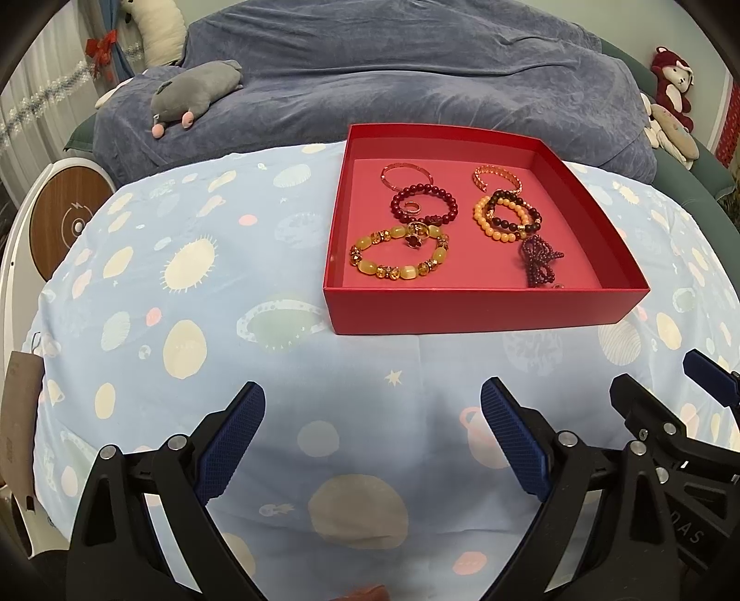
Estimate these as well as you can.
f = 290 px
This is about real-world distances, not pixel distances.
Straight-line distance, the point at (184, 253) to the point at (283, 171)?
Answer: 15.6 cm
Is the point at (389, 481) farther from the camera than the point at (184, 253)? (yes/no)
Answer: no
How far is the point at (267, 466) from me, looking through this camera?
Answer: 13.6 cm
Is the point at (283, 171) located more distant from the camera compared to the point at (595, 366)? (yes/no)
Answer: yes
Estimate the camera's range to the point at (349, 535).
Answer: 11.4 cm
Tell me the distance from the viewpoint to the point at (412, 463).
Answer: 13.8 cm
